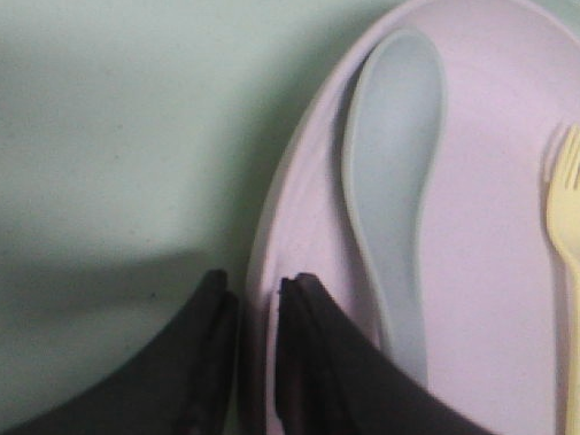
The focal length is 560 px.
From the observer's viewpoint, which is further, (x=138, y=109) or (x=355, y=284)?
(x=355, y=284)

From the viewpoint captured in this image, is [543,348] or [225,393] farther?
[543,348]

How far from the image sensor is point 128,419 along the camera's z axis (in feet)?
0.219

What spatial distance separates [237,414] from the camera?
13.4cm

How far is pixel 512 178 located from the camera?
217 mm

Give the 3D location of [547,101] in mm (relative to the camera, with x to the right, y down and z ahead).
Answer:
(100, -45, 222)

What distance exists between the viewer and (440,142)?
183mm

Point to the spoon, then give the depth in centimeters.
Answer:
(396, 186), 16.6 centimeters

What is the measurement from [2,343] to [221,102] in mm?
74

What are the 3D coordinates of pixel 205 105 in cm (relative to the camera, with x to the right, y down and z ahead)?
(-2.1, -2.8, 14.0)

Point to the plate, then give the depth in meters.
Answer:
(488,278), 0.202 meters

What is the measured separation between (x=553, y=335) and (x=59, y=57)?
0.199 meters

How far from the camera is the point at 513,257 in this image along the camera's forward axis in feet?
0.698

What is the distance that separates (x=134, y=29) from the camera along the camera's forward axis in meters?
0.130

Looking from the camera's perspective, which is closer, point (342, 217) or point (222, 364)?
point (222, 364)

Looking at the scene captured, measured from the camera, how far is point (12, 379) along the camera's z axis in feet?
0.354

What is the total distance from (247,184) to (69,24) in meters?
0.056

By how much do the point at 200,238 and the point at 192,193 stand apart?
0.036 feet

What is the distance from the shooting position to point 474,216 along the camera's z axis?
0.656ft
